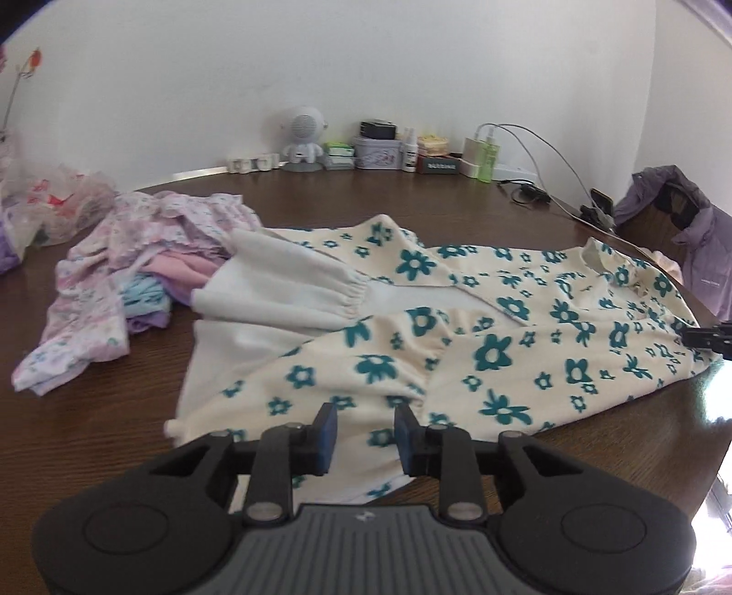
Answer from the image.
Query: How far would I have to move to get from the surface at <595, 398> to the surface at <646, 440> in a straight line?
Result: 2.6 inches.
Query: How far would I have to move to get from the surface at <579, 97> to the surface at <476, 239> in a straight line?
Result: 33.2 inches.
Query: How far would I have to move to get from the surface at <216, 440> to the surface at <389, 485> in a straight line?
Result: 3.6 inches.
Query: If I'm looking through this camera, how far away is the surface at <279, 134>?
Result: 23.3 inches.
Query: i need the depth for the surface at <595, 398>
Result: 7.5 inches.
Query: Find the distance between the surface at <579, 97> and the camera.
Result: 27.5 inches.
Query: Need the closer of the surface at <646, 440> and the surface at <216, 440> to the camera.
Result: The surface at <216, 440>.
